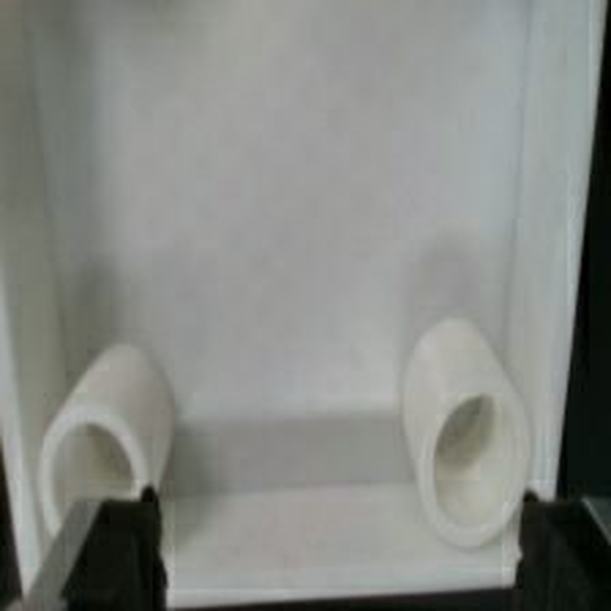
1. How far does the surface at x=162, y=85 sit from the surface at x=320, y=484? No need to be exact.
~9 centimeters
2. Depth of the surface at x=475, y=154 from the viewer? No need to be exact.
~14 centimeters
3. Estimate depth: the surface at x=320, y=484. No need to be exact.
~16 centimeters
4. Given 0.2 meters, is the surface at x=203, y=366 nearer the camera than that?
Yes
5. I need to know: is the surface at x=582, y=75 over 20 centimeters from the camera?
No
